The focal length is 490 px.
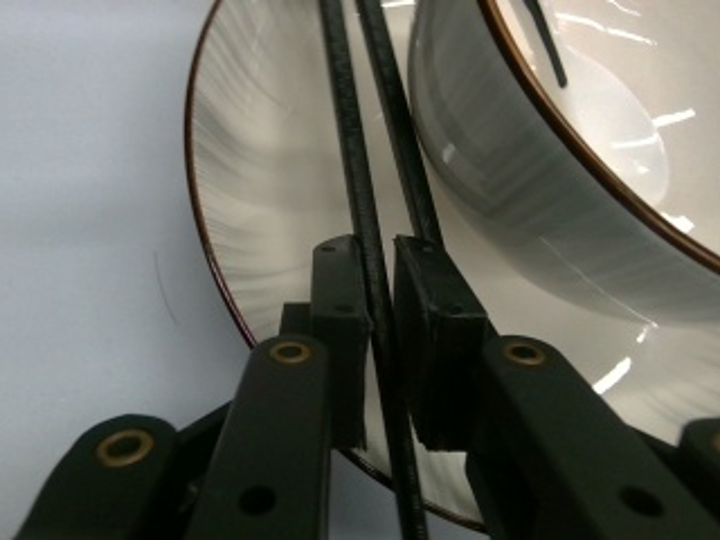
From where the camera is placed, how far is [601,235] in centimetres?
8.1

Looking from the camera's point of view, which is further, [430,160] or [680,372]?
[680,372]

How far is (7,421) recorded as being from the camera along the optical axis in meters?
0.104

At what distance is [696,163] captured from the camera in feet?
0.448

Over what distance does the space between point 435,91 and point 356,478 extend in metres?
0.093

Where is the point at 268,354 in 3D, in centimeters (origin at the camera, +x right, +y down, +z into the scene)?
(-1.3, 1.2, 7.0)

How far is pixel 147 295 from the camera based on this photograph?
12.1cm

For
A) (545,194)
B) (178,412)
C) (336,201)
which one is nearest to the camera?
(545,194)

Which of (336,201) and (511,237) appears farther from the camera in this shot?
(336,201)

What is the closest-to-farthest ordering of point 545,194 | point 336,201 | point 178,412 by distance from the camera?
point 545,194 → point 178,412 → point 336,201

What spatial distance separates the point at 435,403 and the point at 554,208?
0.125ft

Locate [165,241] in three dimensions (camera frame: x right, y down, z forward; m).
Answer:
(-0.052, -0.007, 0.126)

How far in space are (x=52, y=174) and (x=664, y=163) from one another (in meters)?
0.165

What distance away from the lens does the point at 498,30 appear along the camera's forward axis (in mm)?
73

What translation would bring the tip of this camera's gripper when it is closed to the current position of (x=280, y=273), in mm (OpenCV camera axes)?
(-22, -1, 8)

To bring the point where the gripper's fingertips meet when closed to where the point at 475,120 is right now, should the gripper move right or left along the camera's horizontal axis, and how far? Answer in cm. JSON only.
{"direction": "right", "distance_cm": 1.8}

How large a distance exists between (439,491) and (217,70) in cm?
10.2

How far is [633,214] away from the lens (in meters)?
0.074

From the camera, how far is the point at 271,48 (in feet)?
0.419

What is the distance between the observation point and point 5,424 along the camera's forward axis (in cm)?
10.4

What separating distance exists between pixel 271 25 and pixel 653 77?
0.346 feet

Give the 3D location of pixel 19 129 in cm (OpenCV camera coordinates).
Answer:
(-9.1, -3.8, 12.4)

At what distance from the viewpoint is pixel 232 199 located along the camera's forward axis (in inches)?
4.48

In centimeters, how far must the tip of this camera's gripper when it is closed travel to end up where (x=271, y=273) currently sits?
2.4

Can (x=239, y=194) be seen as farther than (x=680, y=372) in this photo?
No

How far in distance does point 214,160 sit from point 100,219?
0.039 m

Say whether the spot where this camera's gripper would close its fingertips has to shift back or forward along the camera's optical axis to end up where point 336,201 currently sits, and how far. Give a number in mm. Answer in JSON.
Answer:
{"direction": "forward", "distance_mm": 26}
